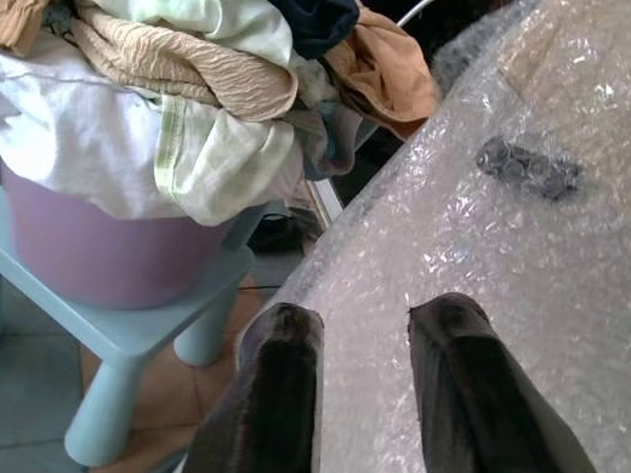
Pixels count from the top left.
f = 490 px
width of the tan garment located at (x=160, y=60) in scene (millimetres):
40
approx. length of the tan garment located at (x=160, y=60) (millimetres):
152
the tan garment located at (x=160, y=60) camera range (millimetres):
324
estimated depth of the light blue stool (millimetres):
533
